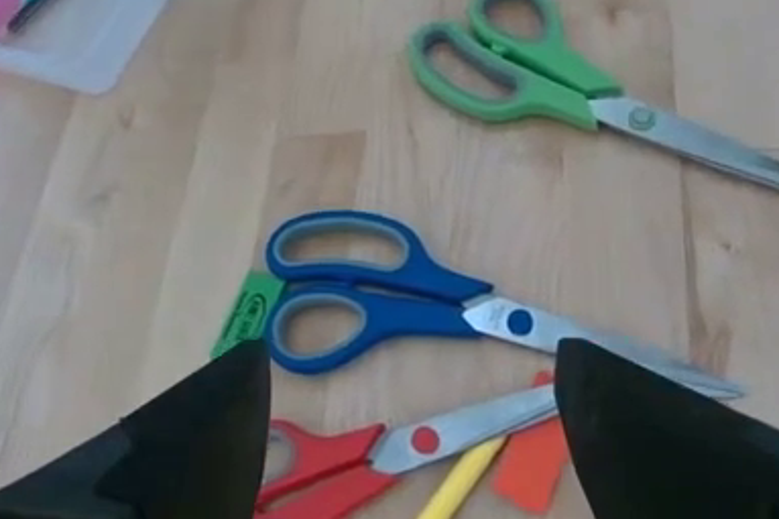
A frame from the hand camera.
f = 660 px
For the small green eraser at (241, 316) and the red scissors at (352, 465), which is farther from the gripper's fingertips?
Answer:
The small green eraser
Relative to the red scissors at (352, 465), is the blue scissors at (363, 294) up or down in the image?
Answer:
Up
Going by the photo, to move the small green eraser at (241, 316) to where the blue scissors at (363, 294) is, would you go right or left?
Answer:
Right
